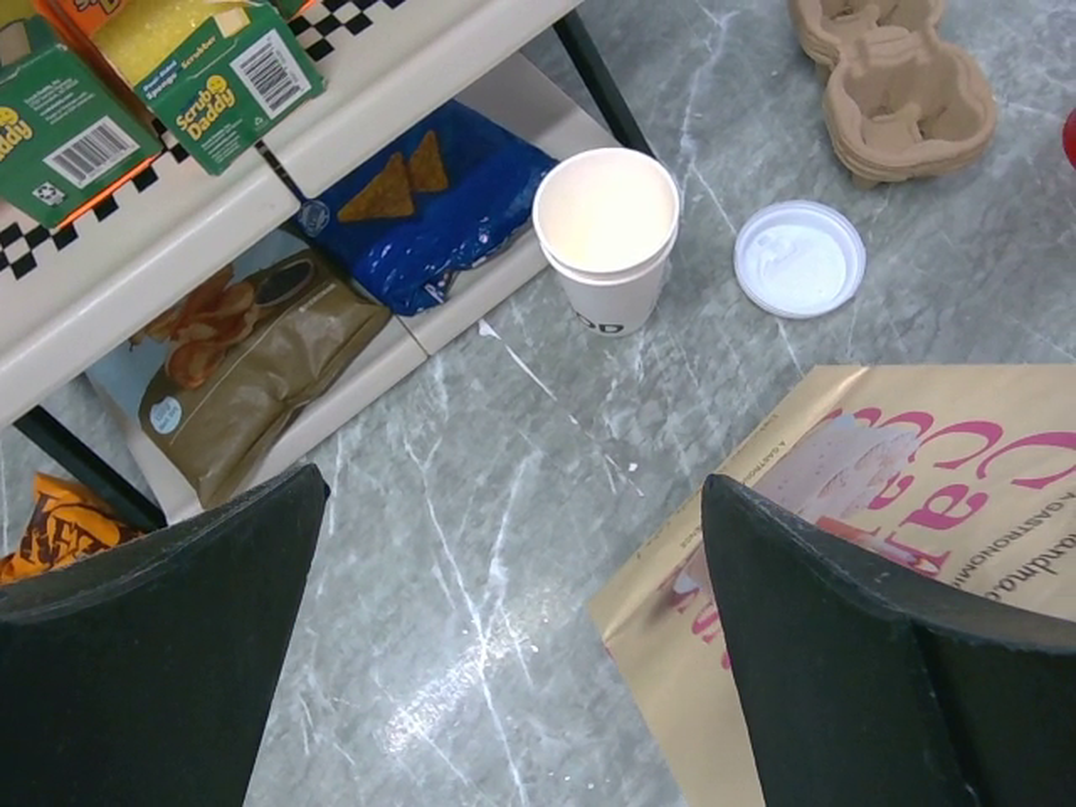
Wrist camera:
Can you estimate how wide the white lid seen at (801, 256) actually is? Roughly is fine.
Answer:
Approximately 4in
how far away is the brown cup carrier from the camera in this shot
Roughly is fine.
Answer:
Approximately 20in
farther from camera: the paper bag or the white lid seen at (801, 256)?
Answer:
The white lid
